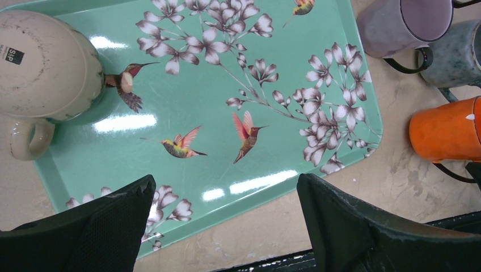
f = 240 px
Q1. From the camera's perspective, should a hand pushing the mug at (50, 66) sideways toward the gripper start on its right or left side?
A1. left

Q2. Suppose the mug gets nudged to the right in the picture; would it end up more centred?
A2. yes

